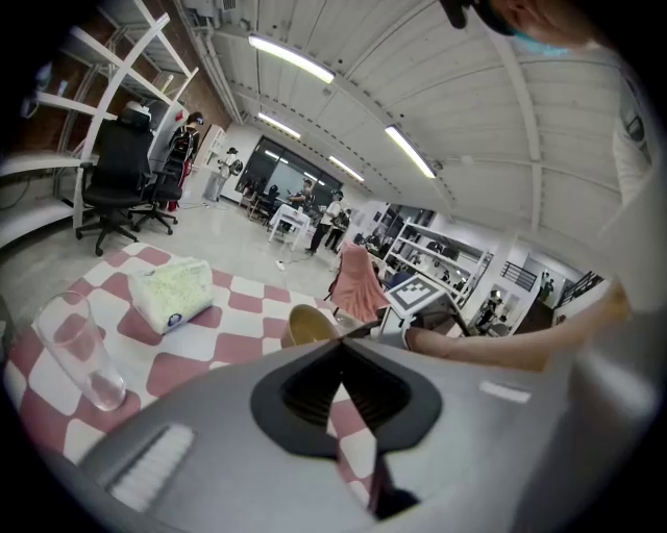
**Question:** Please verify whether the lens is less than 7 feet from the surface at (x=445, y=198). Reply YES or NO.
**Answer:** NO

**Question:** Please verify whether the lens is less than 25 feet from the surface at (x=215, y=198). Reply YES or NO.
**Answer:** YES

**Question:** Please verify whether the lens is less than 7 feet from the surface at (x=278, y=232). Reply YES or NO.
**Answer:** NO

**Question:** Please verify whether the lens is less than 20 feet from the surface at (x=212, y=194). Reply YES or NO.
**Answer:** YES

**Question:** Please verify whether the lens is less than 7.9 feet from the surface at (x=283, y=182). Reply YES or NO.
**Answer:** NO

**Question:** Please verify whether the lens is less than 6 feet from the surface at (x=293, y=209). Reply YES or NO.
**Answer:** NO

